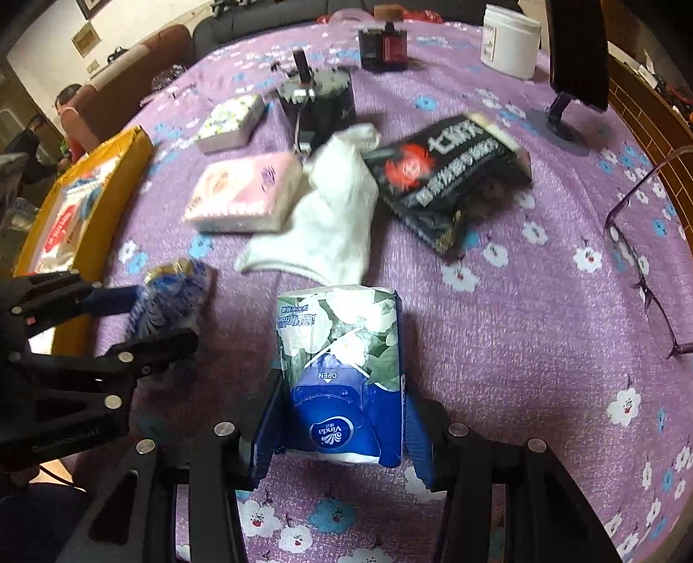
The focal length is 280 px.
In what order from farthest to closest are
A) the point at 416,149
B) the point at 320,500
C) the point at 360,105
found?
the point at 360,105
the point at 416,149
the point at 320,500

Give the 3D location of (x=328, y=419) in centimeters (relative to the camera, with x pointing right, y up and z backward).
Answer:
(-0.7, -5.3, -9.7)

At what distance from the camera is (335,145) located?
0.143m

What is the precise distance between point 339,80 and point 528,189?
6.53 inches

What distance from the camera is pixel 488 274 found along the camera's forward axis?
148 millimetres

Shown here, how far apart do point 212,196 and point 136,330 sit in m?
0.102

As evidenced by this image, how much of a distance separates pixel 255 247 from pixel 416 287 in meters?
0.103

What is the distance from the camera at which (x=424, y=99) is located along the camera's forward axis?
230 mm

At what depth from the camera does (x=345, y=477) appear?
10.9cm

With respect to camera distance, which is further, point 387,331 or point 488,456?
point 387,331

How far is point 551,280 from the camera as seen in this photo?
140 mm

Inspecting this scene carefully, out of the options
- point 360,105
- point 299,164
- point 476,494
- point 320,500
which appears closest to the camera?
point 476,494

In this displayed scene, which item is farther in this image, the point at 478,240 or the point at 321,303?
the point at 478,240

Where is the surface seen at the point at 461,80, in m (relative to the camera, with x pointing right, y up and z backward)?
(0.141, 0.248, -0.249)

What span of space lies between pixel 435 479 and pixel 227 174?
0.207 m

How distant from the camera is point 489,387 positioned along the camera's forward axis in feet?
0.396

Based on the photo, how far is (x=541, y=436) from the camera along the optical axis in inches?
4.08

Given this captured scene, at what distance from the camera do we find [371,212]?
147mm

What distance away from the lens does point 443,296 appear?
0.473ft

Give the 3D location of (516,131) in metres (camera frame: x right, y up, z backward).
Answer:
(0.165, 0.149, -0.202)

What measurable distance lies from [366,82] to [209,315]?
0.287 m

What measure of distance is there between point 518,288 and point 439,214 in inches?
2.54

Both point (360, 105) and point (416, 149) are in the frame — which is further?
point (360, 105)
